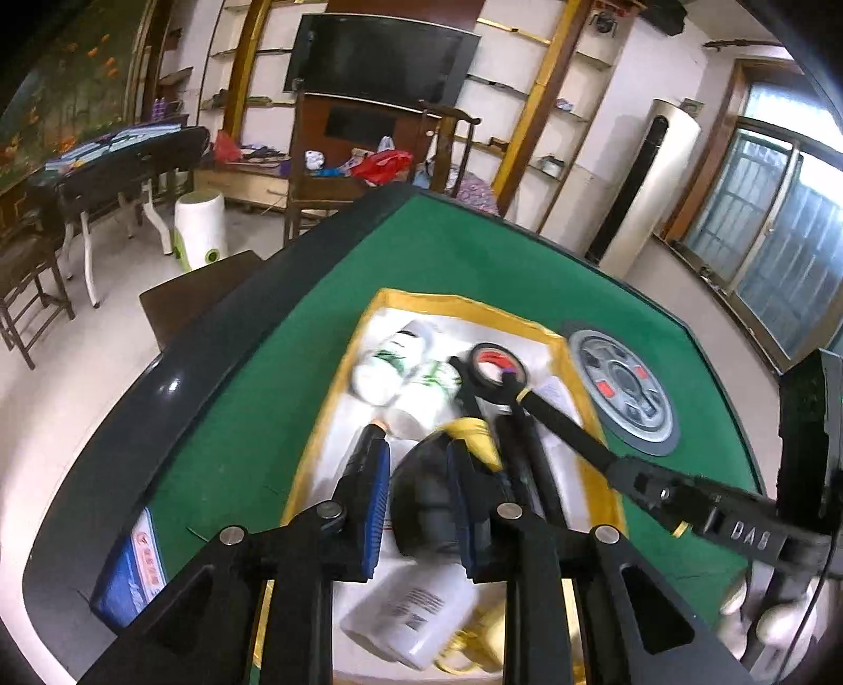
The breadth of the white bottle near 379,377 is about 29 mm.
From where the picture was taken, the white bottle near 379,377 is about 215 mm away.
